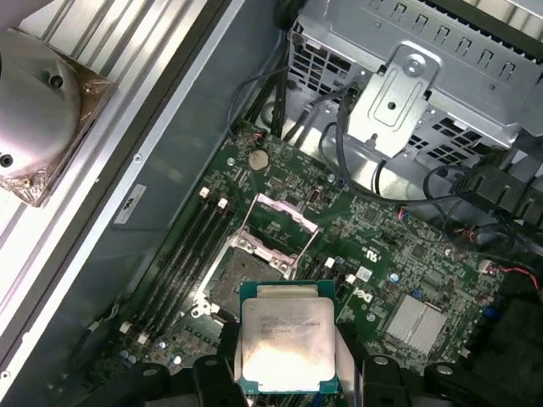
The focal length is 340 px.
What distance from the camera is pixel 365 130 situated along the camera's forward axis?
255 millimetres

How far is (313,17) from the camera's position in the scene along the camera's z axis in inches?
10.37

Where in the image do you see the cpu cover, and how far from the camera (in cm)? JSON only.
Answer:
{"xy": [279, 205], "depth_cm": 32.4}

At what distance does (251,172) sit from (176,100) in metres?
0.152

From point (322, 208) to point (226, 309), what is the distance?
136mm

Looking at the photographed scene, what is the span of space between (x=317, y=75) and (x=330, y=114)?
1.95 inches

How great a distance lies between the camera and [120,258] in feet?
0.845

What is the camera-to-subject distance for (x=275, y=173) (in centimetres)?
33.6

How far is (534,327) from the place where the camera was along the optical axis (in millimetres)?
262

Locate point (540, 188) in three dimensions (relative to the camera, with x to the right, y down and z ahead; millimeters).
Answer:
(208, -14, 255)

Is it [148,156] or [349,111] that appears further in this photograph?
[349,111]

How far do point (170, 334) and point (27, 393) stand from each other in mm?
119

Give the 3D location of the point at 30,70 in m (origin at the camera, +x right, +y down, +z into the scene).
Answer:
(-0.220, -0.126, 0.307)

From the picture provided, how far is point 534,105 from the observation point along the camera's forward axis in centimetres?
23.5

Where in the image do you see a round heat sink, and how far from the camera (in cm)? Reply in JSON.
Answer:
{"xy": [38, 119], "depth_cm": 31.3}

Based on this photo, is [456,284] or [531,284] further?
[456,284]

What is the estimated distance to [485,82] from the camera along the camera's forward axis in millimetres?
255

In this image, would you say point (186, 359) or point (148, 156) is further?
point (186, 359)

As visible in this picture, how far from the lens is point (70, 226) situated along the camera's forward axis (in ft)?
0.606
